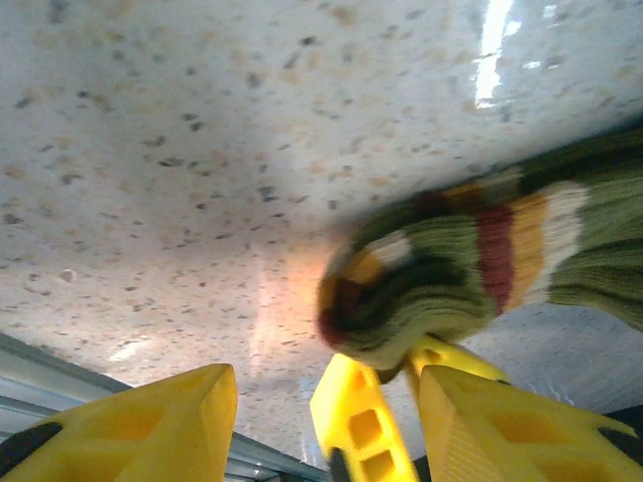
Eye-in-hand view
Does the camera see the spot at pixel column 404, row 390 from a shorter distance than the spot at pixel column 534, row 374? Yes.
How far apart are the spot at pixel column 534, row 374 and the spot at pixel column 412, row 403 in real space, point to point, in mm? The estimated distance from the spot at pixel column 412, row 403 to the spot at pixel column 534, row 374 is 109 millimetres.
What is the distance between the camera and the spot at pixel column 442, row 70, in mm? The spot at pixel column 442, row 70 appears at a camera distance of 75 millimetres.
